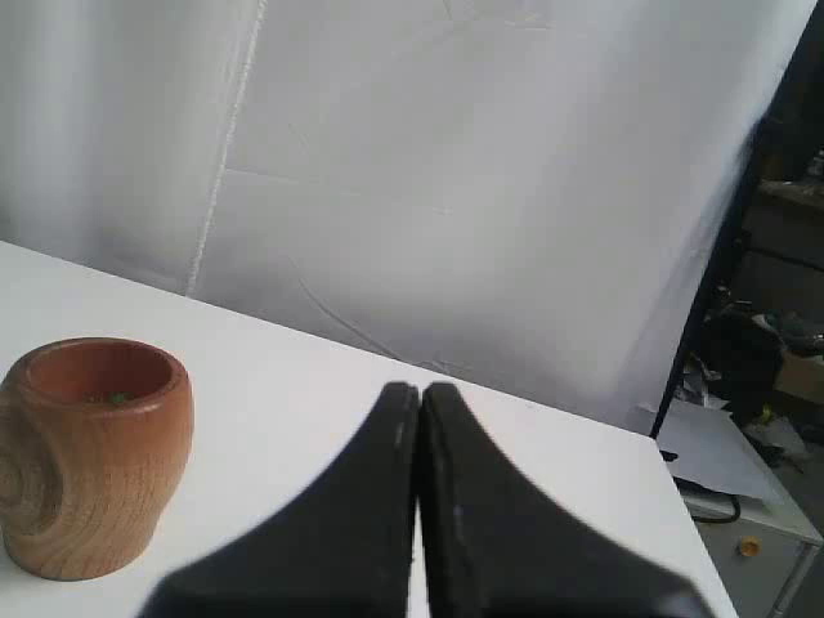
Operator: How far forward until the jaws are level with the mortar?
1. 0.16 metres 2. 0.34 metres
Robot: 1.
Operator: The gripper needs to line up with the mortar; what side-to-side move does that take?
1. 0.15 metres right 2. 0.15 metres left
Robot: 2.
